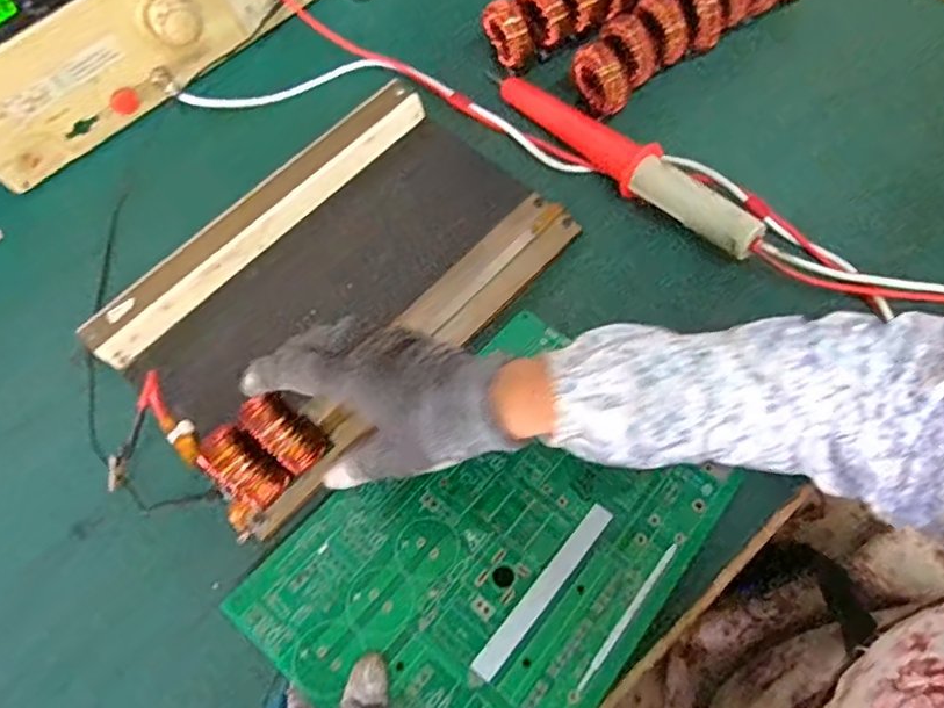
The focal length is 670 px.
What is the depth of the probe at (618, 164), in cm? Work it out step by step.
Edges: (504, 78), (748, 256)
Real size ≈ 23.0 cm
Size in the image = √((748 − 504)² + (256 − 78)²) = 302 px
Depth = focal length × real size / size in the image = 670 × 23.0 / 302 = 51.0 cm
